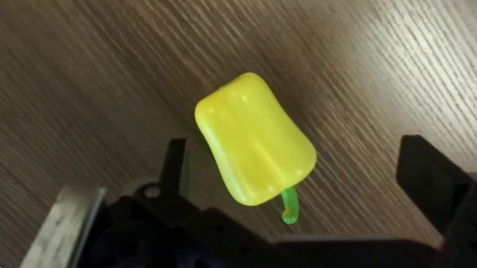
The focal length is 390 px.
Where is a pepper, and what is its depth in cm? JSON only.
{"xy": [256, 142], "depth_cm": 17.5}
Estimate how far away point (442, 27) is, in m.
0.20
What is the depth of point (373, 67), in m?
0.20
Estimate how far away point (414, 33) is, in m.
0.20
